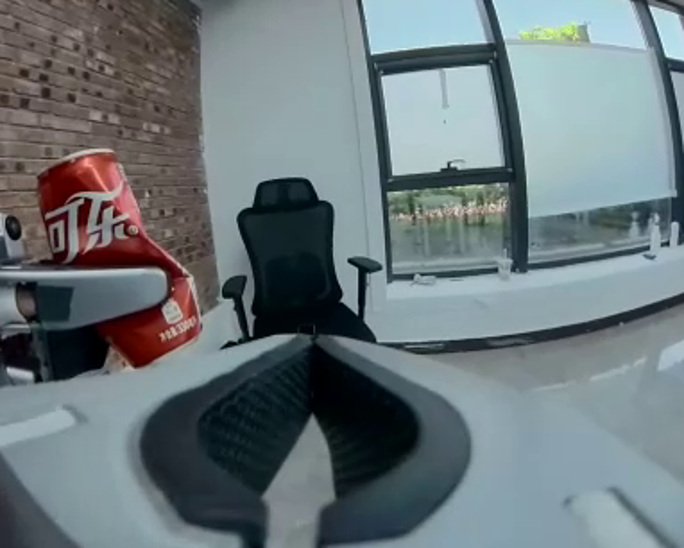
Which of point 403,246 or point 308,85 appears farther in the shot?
point 403,246

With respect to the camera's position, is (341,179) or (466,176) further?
(466,176)

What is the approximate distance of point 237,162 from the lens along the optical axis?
4.886 ft

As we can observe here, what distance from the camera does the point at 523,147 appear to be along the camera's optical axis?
145.2 centimetres

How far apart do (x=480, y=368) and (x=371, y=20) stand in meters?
2.341

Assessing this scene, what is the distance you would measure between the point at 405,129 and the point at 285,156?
80.8 centimetres

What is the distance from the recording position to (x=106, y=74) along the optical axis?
710 mm

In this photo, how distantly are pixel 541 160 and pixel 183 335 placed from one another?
2116 mm

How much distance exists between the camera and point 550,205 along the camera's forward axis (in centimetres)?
159.5

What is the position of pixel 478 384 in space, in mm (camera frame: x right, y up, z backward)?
(43, -36, -82)

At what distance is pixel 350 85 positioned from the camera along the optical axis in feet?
4.147

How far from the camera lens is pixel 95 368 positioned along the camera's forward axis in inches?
5.70

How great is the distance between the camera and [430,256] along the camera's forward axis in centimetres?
185.5

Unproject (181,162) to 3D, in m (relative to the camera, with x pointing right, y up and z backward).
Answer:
(-0.934, 0.614, -1.306)

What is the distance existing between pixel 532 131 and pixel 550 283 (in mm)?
986

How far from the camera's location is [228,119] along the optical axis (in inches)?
55.41
